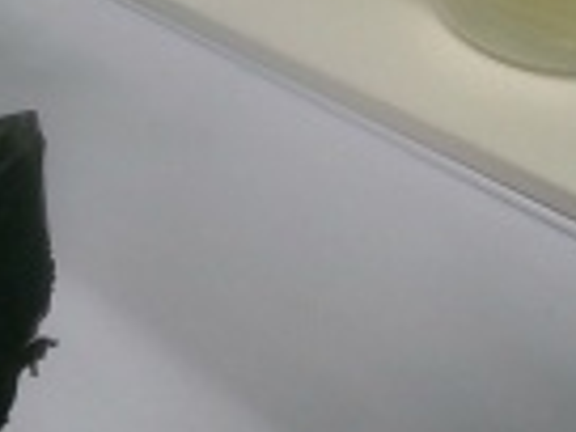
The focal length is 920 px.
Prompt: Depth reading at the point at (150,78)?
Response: 28.2 cm.

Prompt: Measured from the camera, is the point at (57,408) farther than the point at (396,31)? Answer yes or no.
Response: No.

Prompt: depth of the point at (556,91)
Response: 24.0 cm.

